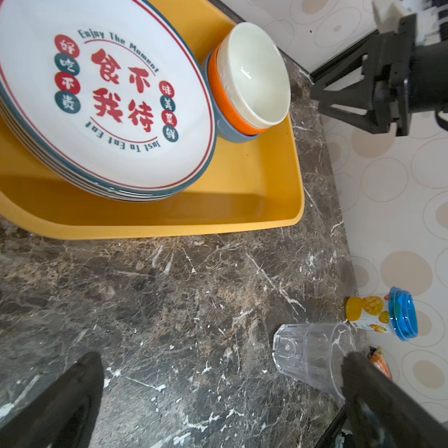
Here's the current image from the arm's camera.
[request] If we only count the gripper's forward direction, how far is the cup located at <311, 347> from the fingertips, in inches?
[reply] around 6.3 in
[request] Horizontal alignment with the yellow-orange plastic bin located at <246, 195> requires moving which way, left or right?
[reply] right
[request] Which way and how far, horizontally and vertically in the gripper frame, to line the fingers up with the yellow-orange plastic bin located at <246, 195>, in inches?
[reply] 1.6 in right and 1.9 in down
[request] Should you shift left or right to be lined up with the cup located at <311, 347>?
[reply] right
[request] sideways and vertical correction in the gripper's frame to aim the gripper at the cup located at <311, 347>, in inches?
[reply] 4.6 in right and 7.5 in down
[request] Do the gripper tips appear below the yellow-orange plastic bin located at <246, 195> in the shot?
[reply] yes
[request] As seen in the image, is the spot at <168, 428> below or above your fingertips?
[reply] below
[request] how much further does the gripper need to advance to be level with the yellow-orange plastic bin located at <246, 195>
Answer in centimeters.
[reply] around 30.1 cm
